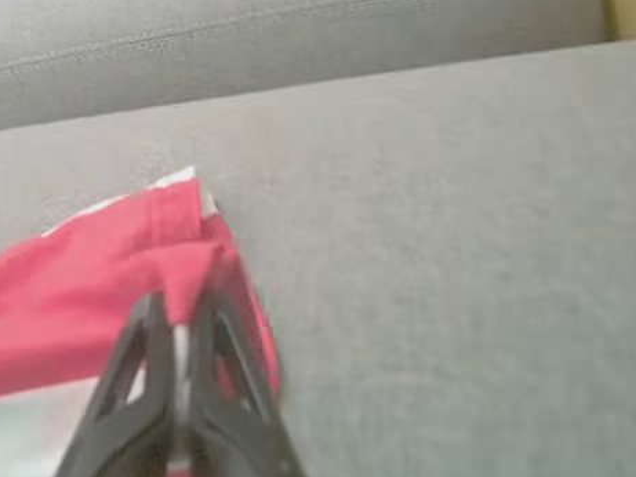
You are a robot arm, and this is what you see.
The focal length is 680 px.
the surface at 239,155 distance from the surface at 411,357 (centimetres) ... 13
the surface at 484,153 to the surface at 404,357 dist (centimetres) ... 10
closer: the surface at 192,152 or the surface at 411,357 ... surface at 411,357
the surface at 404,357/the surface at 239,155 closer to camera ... surface at 404,357
